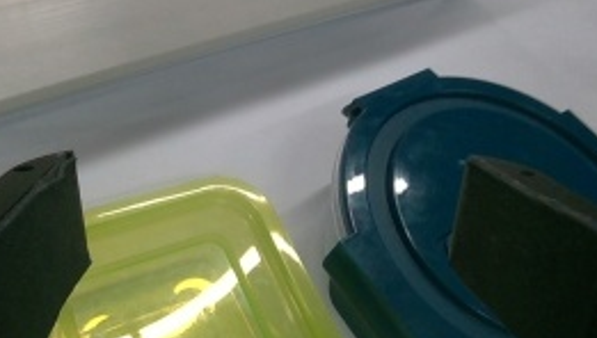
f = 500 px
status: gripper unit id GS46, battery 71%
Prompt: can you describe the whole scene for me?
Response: two dark gripper fingers reach in from the left and right over a whitish surface. below them are a see-through yellow-green plastic item with rounded corners and a round dark teal lid with clip tabs. a pale, flat band runs across the top left, with a soft shadow beside it.

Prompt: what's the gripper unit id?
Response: the gripper unit id is GS46.

Prompt: which one closer to camera, the teal lid seen at (x=438, y=218) or the surface at (x=424, y=76)?
Response: the teal lid seen at (x=438, y=218)

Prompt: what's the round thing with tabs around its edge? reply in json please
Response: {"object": "container lid", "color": "dark teal"}

Prompt: Please estimate how far the teal lid seen at (x=438, y=218) lies from the surface at (x=227, y=222). Give it in inches.
Response: 3.2in

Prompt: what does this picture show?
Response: a close-up from a gripper's camera of two plastic containers or lids on a pale surface, with the dark gripper fingers at the sides.

